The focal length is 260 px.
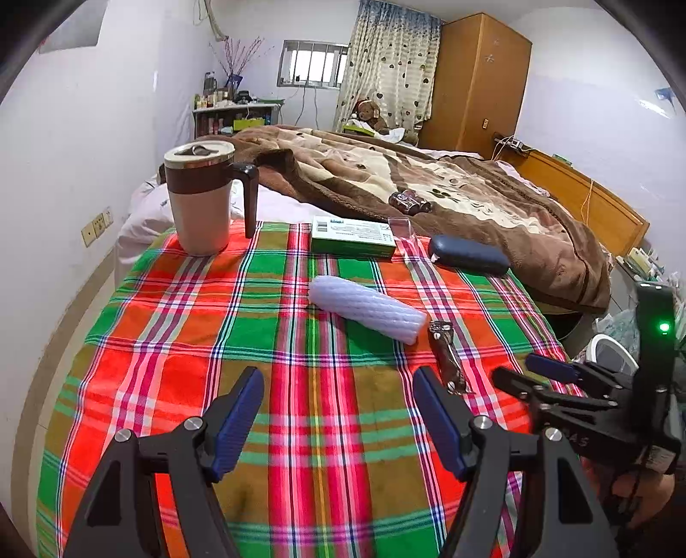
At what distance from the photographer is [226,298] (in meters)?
0.253

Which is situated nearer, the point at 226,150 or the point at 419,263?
the point at 226,150

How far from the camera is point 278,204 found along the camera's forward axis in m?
0.586

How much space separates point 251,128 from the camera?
4.153 ft

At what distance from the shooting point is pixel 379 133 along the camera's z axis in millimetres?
2031

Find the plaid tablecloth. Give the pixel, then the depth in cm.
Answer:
[300, 344], 22.4 cm

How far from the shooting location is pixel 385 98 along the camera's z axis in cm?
196.8

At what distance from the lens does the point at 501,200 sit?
104.3 cm

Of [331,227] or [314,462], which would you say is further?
[331,227]

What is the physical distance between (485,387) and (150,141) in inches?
74.80

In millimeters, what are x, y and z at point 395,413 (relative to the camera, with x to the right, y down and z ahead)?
(42, 86, 187)

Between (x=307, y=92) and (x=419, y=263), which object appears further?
(x=307, y=92)

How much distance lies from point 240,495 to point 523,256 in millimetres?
804

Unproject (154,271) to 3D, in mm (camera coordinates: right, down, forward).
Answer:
(-229, -37, 266)

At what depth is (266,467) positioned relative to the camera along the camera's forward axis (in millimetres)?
144

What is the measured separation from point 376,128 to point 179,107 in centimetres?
172.1

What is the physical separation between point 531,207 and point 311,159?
102.6 cm

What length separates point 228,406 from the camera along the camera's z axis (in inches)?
3.31
